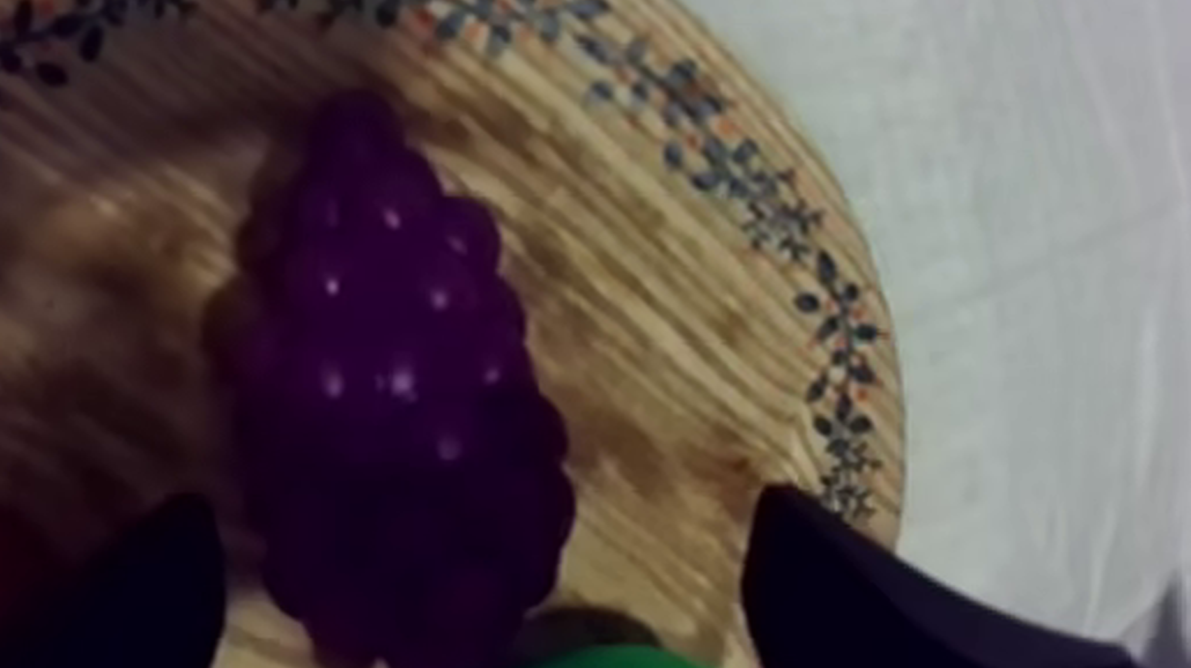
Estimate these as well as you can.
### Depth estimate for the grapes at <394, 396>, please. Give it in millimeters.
160 millimeters.

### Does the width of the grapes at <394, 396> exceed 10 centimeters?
No.

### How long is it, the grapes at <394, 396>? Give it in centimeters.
10.4 centimeters.

